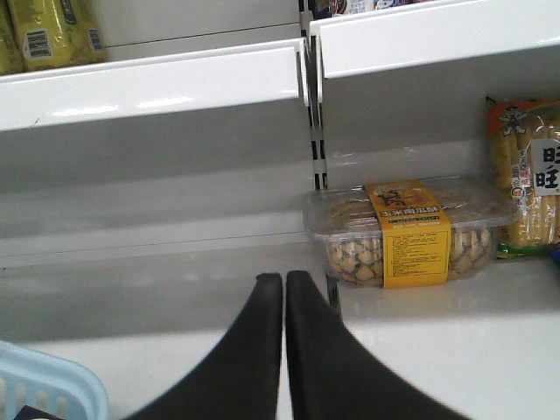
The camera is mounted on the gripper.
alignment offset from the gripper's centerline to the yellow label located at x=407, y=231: Right: 14cm, down: 13cm.
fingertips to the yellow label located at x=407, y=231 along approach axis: 32cm.
